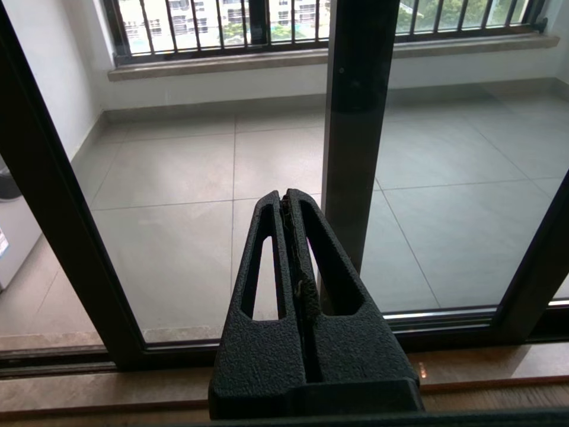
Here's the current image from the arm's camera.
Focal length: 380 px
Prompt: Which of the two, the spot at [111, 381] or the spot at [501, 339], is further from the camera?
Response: the spot at [501, 339]

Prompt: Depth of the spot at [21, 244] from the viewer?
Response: 1.28 m

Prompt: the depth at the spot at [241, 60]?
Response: 2.03 m

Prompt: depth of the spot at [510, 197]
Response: 1.48 m

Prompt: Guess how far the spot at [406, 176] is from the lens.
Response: 1.58 m

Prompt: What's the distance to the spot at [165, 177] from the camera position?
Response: 1.68 m

